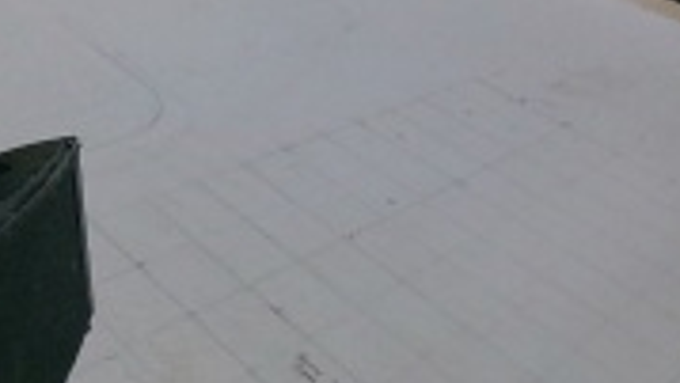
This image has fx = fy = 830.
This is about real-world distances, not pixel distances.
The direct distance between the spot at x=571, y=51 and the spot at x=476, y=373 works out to 25 cm.
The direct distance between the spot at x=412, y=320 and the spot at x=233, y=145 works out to 10 cm.
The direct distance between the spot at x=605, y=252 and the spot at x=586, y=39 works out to 20 cm.
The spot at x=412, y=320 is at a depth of 23 cm.
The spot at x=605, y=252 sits 27 cm from the camera.
